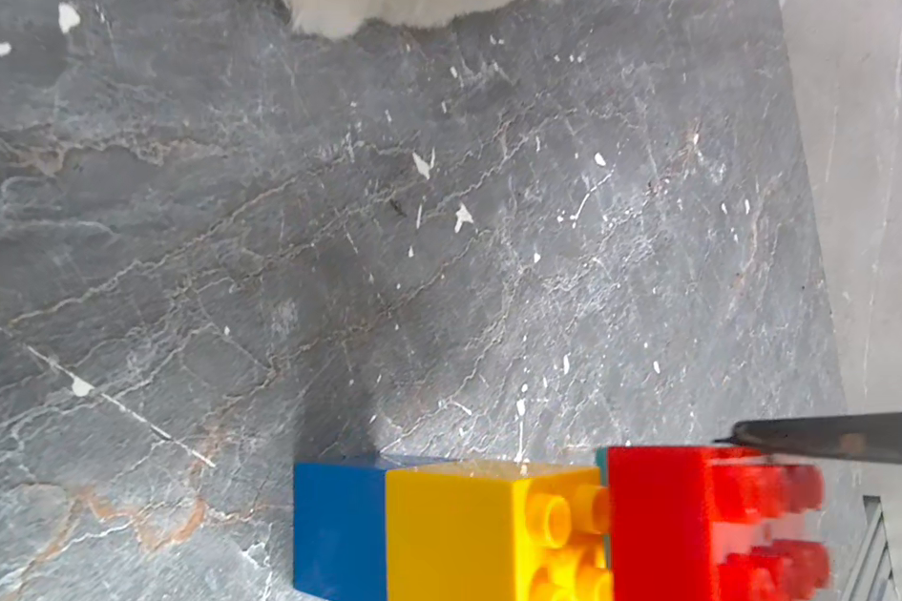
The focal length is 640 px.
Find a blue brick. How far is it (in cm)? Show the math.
Pixel: (339, 536)
Endpoints: (323, 597), (372, 457)
Size in pixels = sqrt((372 - 323)^2 + (597 - 457)^2) = 148 px
Physical size ≈ 3.8 cm
Distance from the camera = focal length * physical size / size in pixels = 640 * 3.8 / 148 = 16.4 cm
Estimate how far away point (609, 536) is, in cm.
12.9
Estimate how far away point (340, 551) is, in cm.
16.0
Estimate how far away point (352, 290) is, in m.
0.197
